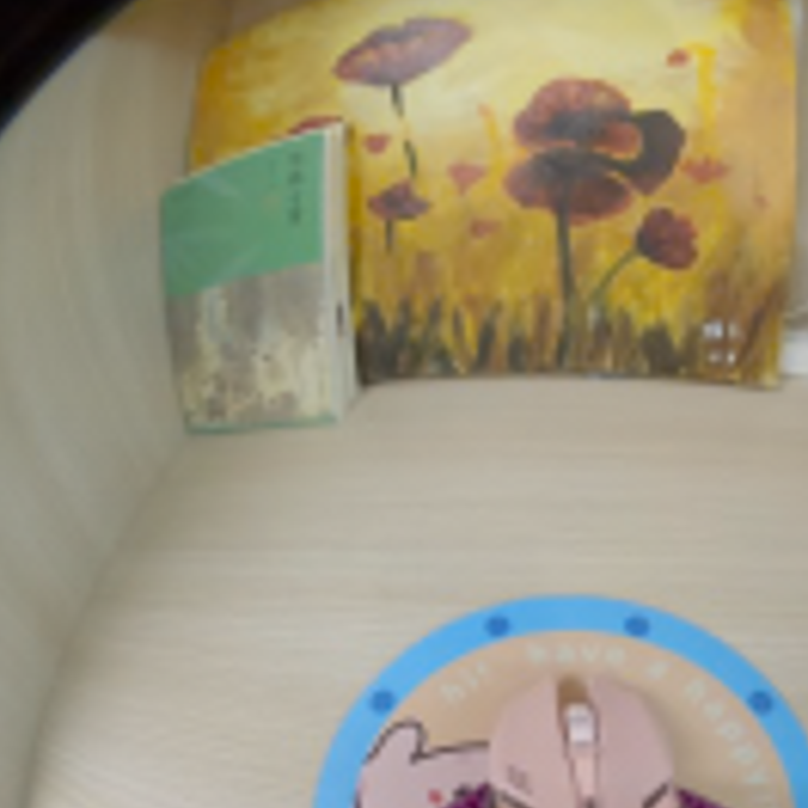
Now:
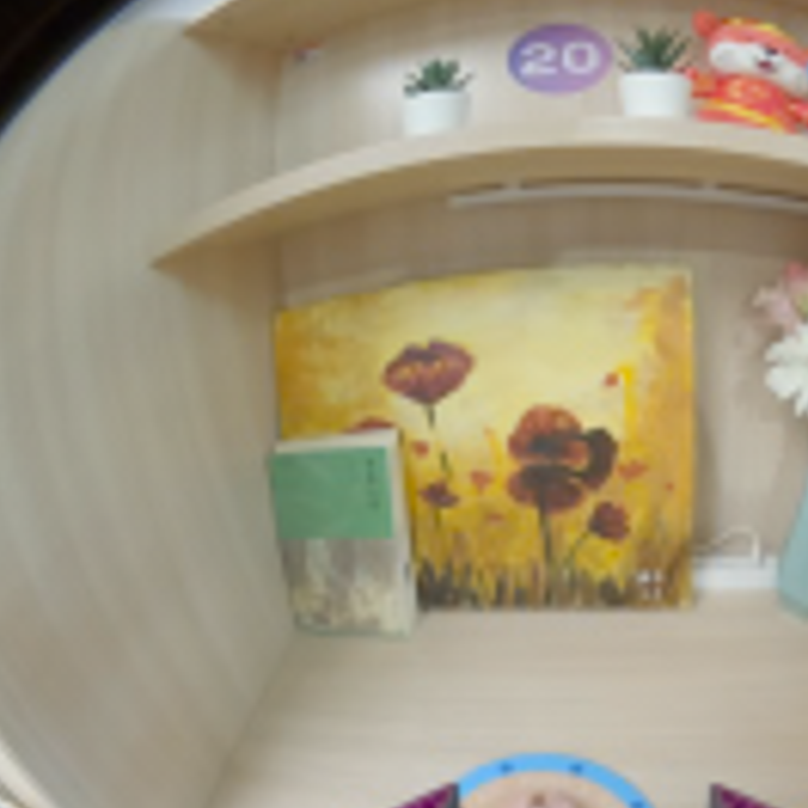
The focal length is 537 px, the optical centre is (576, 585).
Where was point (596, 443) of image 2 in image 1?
[653, 129]
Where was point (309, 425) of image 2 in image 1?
[224, 148]
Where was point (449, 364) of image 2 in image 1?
[434, 37]
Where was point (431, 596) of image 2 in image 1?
[377, 360]
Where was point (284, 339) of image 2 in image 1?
[213, 69]
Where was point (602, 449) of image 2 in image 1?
[662, 137]
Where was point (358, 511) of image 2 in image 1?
[271, 232]
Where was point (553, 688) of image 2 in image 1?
[578, 485]
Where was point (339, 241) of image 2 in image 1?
out of view
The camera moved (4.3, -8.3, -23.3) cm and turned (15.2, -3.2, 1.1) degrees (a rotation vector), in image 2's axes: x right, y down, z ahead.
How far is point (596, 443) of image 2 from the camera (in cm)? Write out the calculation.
In image 1: (653, 129)
Lens distortion: too large to triangulate
Depth ≈ 56.5 cm
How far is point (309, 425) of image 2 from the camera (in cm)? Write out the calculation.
In image 1: (224, 148)
Lens distortion: too large to triangulate
Depth ≈ 57.6 cm
